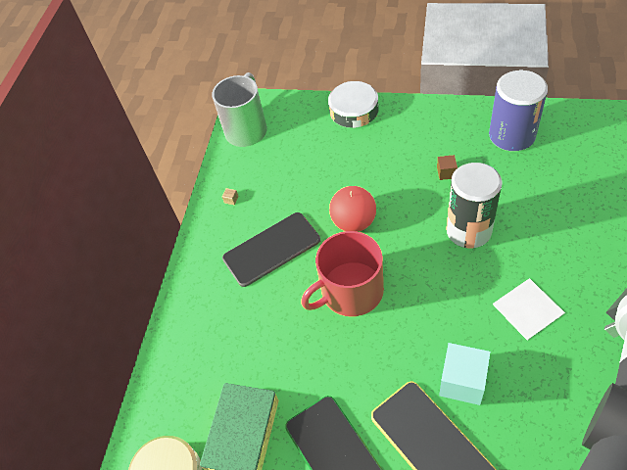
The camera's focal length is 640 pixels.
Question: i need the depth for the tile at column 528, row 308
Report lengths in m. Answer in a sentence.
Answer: Looking through the camera, the tile at column 528, row 308 is about 0.868 metres away.

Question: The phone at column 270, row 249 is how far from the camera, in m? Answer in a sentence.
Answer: In camera coordinates, the phone at column 270, row 249 has a depth of 0.964 metres.

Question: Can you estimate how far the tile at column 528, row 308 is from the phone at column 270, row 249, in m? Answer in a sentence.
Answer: Measured point to point, the phone at column 270, row 249 and the tile at column 528, row 308 are 0.377 metres apart.

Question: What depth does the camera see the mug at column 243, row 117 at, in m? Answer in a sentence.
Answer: From where the picture was taken, the mug at column 243, row 117 is about 1.044 metres away.

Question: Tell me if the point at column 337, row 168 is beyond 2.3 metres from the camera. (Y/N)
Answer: N.

